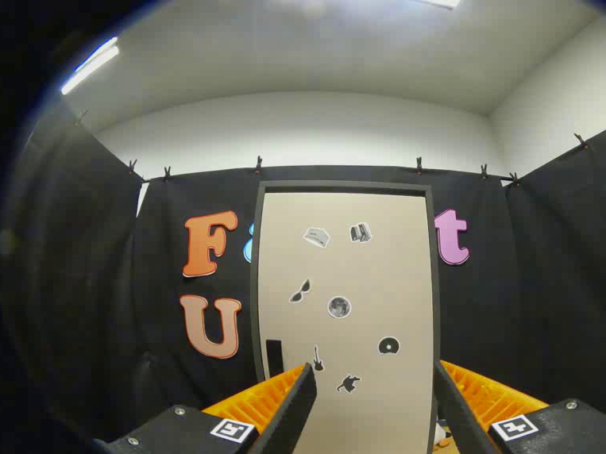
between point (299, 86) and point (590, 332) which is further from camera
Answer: point (299, 86)
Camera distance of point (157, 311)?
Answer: approximately 1.21 m
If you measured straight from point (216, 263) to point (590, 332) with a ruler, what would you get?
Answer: approximately 1.85 m
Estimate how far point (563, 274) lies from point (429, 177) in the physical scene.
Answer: approximately 0.96 m
